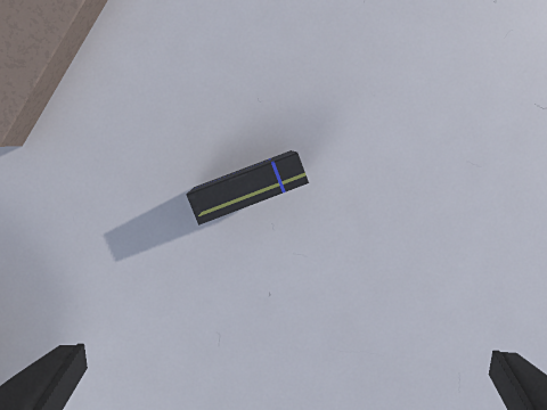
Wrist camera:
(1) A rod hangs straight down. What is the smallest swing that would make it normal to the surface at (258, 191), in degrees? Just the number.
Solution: 0
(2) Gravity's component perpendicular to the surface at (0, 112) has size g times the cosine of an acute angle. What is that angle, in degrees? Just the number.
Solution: 0
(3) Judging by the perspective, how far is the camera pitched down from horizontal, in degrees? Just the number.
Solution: 82
